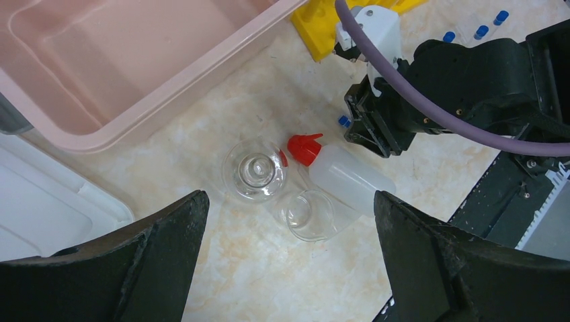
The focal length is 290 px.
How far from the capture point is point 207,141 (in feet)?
1.230

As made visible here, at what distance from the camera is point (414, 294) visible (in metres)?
0.101

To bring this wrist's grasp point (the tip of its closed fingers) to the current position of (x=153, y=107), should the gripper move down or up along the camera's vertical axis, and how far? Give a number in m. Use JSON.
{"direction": "up", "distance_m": 0.061}

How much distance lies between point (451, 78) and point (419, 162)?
27.5 cm

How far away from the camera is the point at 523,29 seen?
521 millimetres

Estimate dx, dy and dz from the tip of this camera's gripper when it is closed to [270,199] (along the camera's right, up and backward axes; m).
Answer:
(-0.025, -0.031, -0.228)

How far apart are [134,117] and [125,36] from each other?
205 mm

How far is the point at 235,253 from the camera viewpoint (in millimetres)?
369

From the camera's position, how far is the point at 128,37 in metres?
0.362

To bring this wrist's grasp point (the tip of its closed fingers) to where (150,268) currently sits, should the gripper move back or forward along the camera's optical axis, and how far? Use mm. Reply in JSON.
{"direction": "back", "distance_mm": 61}

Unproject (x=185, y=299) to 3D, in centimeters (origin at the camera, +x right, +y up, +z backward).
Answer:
(-4.2, -5.6, -11.7)

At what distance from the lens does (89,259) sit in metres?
0.064

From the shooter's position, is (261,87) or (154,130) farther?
(261,87)

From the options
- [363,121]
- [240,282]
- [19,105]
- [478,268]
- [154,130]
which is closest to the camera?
[478,268]

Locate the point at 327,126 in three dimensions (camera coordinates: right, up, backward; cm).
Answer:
(5.3, 4.9, -41.5)

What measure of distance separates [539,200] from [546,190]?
0.024 metres

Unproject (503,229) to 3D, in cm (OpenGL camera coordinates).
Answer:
(34.4, -10.9, -46.1)

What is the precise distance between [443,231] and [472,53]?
143 mm

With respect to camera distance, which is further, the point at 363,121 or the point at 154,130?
the point at 154,130

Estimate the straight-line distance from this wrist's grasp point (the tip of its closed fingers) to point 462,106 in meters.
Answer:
0.129

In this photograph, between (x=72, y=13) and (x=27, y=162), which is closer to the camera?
(x=27, y=162)

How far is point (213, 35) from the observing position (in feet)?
1.267

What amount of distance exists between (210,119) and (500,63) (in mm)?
309

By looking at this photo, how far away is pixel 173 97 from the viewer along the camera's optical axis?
237 millimetres

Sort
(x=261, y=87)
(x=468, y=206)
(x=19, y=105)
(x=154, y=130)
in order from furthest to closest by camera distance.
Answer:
(x=468, y=206) → (x=261, y=87) → (x=154, y=130) → (x=19, y=105)

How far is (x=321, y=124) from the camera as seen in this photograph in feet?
1.356

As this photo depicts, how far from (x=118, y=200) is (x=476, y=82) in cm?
35.9
